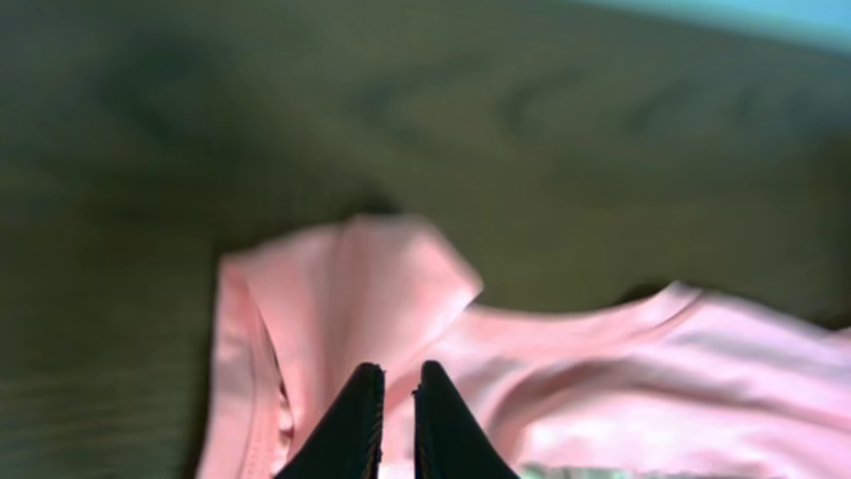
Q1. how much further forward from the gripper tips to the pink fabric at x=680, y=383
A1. 13.8 cm along the approach axis.

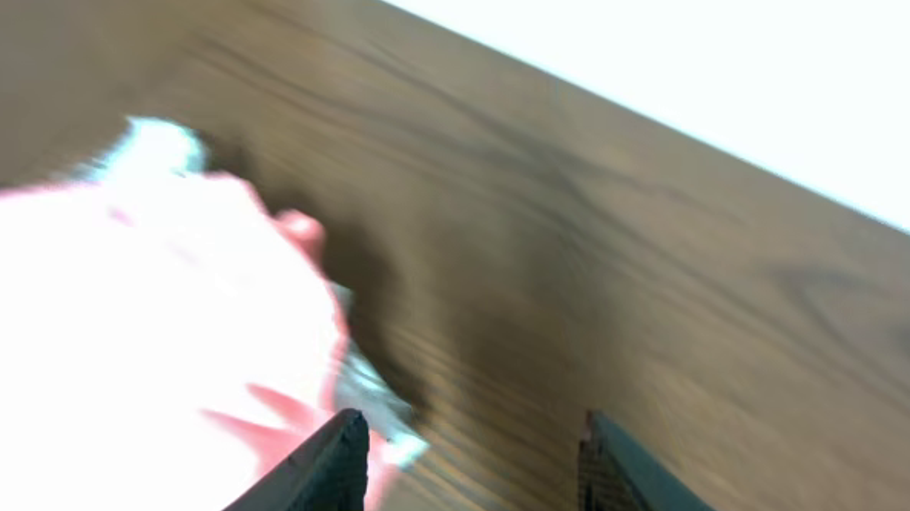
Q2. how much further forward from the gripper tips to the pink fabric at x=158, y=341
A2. 9.0 cm along the approach axis.

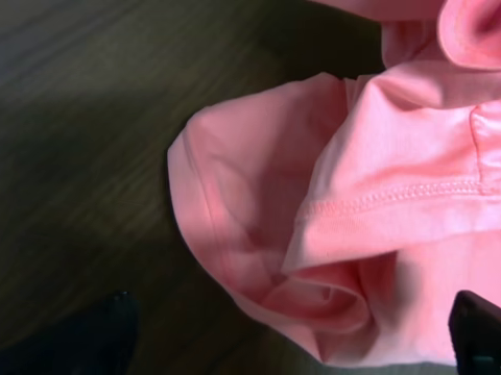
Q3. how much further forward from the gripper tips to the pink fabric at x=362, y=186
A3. 3.6 cm along the approach axis.

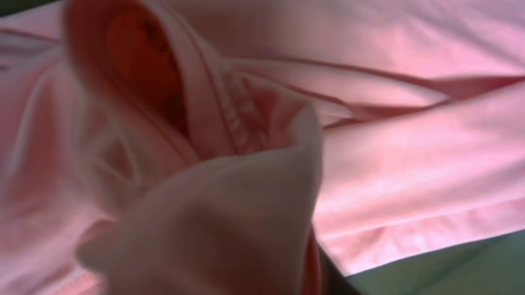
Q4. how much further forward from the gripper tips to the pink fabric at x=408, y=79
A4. 6.4 cm along the approach axis.

